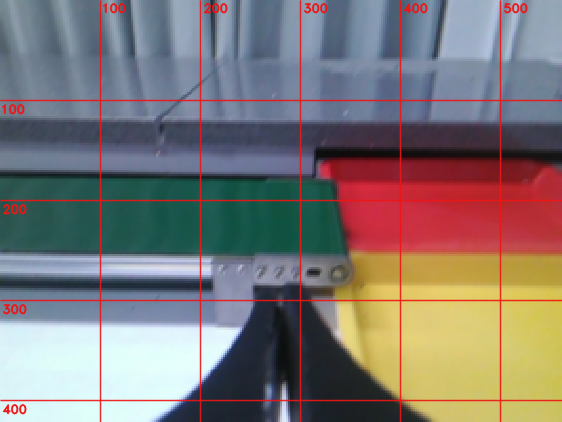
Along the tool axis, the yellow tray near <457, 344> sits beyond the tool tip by 19 centimetres.
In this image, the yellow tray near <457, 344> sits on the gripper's right.
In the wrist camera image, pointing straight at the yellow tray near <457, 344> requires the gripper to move down.
